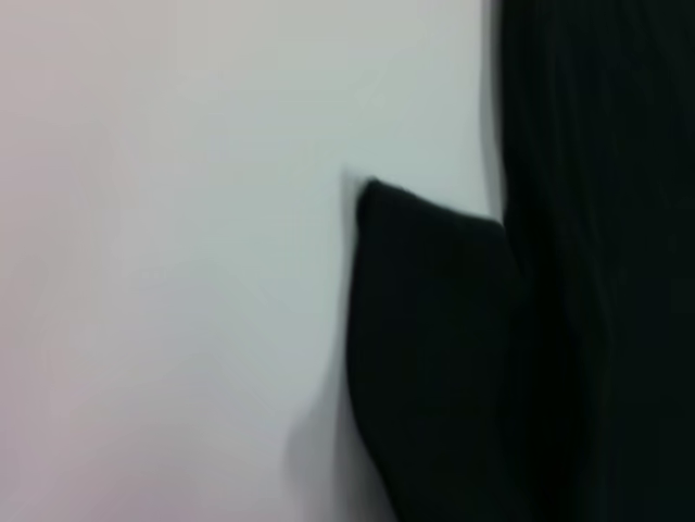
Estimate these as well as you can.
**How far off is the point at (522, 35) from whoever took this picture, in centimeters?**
35.3 cm

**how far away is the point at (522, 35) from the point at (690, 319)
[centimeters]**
18.2 cm

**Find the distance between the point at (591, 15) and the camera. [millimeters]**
408 mm

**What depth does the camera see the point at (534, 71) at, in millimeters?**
346 mm

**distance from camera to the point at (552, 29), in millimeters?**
367 mm

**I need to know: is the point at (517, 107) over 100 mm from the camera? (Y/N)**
Y

